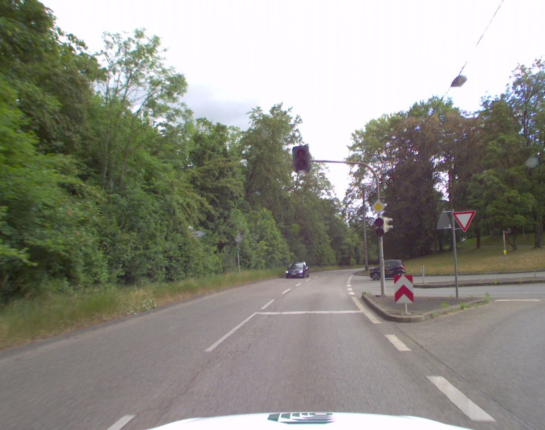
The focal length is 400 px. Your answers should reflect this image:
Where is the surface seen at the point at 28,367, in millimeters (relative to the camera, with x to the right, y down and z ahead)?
(-3682, 2305, 6029)

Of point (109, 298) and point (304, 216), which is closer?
point (109, 298)

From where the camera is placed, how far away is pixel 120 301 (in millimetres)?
11203

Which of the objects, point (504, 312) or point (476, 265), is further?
point (476, 265)

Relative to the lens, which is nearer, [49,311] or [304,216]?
[49,311]

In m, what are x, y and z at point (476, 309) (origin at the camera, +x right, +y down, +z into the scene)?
(6.35, 2.90, 11.78)

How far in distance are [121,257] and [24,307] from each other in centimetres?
596

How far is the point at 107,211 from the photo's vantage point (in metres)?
15.0

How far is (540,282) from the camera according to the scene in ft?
63.7

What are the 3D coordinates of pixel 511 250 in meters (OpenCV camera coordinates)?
(23.69, 3.45, 37.97)

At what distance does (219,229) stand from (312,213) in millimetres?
37751

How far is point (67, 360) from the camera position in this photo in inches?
255

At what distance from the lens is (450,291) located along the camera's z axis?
18.3 meters

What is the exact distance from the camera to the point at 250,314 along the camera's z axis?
39.8ft

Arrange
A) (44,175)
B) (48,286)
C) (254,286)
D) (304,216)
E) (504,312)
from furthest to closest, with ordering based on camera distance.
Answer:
(304,216) → (254,286) → (504,312) → (48,286) → (44,175)

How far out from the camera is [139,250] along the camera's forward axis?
50.7 ft

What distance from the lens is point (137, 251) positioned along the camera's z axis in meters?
14.3

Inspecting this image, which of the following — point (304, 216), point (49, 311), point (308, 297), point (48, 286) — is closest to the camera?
point (49, 311)

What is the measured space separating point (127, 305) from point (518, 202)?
3367 centimetres

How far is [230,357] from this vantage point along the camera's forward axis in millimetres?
6396

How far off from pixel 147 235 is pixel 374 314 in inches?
372

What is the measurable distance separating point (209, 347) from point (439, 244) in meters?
49.6

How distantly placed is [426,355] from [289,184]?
141 feet
